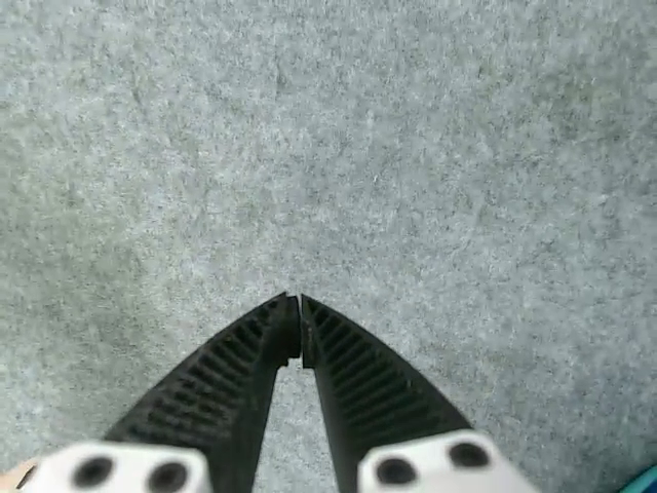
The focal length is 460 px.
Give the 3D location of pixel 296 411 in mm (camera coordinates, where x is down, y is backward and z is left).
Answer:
(98, -267, 15)

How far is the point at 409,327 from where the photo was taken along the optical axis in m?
0.25

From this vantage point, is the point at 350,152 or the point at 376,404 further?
the point at 350,152

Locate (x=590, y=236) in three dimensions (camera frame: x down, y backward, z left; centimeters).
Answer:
(-0.2, -22.7, -13.0)

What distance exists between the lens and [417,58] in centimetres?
21.8

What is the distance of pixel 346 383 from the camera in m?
0.10

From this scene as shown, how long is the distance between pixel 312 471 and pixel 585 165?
22.1cm

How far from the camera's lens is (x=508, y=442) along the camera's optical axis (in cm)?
25.6

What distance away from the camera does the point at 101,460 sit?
0.247ft

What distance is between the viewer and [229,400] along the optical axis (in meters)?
0.09

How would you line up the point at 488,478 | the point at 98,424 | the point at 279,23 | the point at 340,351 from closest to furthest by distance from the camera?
the point at 488,478 → the point at 340,351 → the point at 279,23 → the point at 98,424

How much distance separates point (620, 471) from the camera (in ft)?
0.83

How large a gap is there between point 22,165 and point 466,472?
0.27 metres

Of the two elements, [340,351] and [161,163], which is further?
[161,163]

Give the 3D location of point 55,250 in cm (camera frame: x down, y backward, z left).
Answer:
(0.5, -26.2, 14.9)

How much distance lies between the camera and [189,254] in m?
0.25

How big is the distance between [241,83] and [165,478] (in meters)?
0.19

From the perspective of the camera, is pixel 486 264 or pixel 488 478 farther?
pixel 486 264

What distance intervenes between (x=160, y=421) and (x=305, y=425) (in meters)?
0.20

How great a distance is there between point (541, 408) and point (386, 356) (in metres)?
0.19

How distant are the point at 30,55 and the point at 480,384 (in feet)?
0.96

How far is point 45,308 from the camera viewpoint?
271 millimetres

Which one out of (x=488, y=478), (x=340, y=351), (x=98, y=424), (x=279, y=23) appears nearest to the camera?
(x=488, y=478)
